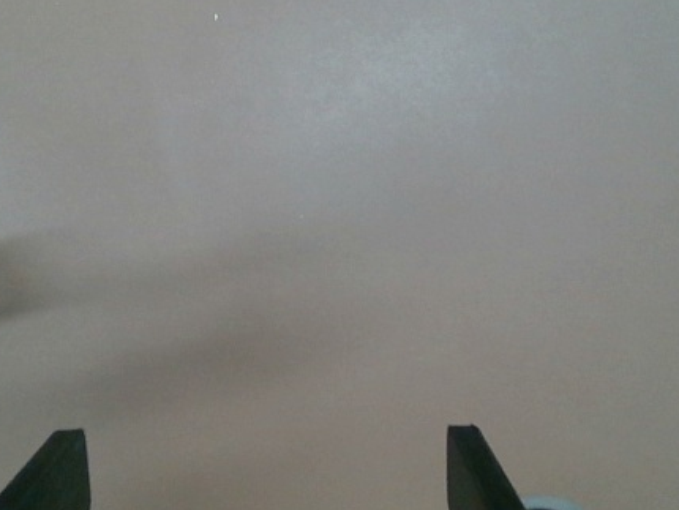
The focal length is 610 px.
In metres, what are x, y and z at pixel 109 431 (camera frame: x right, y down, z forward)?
(-0.236, 0.181, 0.626)

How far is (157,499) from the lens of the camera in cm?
64.1

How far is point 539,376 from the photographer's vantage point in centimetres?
64.7

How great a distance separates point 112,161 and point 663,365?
59.8cm

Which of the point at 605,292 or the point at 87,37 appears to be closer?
the point at 87,37

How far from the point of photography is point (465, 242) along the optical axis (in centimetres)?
61.9

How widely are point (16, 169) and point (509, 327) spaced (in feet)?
1.696

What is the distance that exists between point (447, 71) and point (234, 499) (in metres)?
0.487

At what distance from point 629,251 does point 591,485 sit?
250 mm

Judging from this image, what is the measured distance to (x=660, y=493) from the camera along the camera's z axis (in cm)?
67.7

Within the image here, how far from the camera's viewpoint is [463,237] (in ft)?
2.028

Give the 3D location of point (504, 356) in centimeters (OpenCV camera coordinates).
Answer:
(16.8, 10.2, 64.1)

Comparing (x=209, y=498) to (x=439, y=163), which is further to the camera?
(x=209, y=498)

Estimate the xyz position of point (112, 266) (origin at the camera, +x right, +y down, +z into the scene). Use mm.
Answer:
(-226, 11, 600)

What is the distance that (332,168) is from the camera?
1.965 feet

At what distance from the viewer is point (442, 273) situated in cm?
62.3

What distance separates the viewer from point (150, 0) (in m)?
0.561

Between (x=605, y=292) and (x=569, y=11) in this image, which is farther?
(x=605, y=292)

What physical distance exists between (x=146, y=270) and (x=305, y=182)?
18.2 cm

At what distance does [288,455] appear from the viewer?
2.110 ft

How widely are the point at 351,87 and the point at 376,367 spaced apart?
0.924ft
